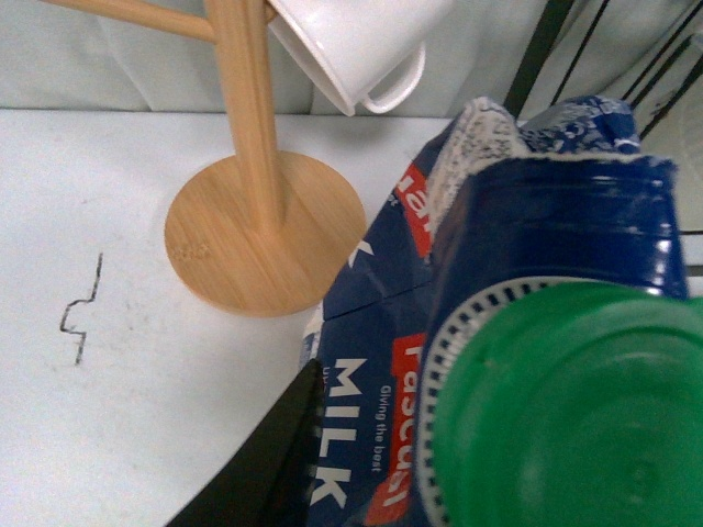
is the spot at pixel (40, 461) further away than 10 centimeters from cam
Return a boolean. true
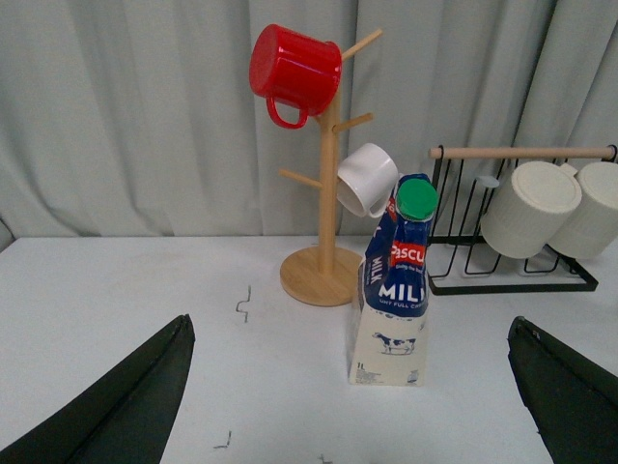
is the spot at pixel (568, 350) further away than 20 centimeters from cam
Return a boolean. false
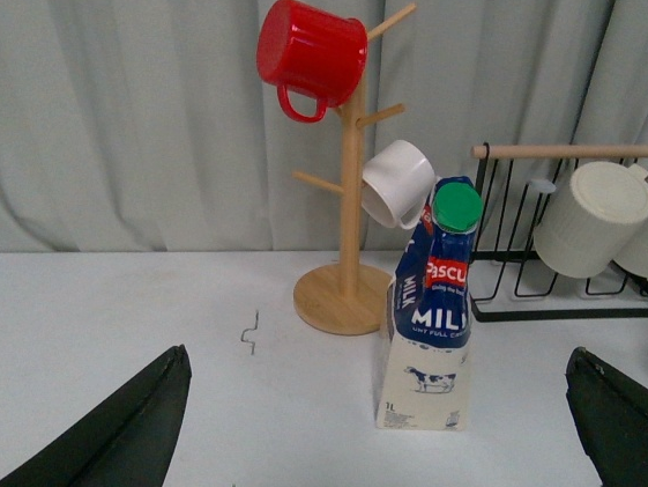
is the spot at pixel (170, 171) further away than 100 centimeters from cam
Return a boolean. false
